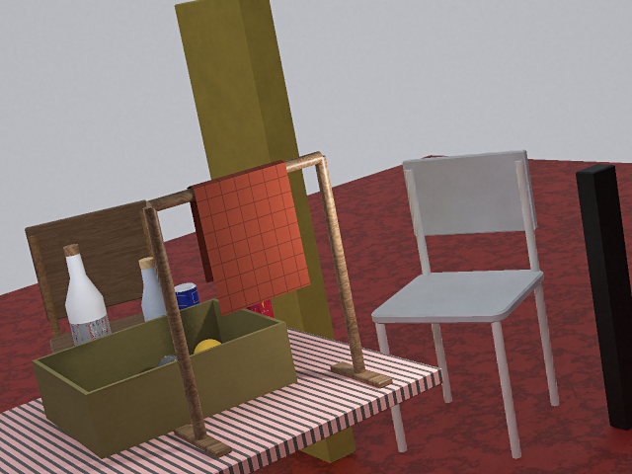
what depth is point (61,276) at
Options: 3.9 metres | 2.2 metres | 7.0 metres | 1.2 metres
3.9 metres
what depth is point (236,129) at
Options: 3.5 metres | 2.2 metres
3.5 metres
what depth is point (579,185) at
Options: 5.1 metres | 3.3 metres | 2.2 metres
3.3 metres
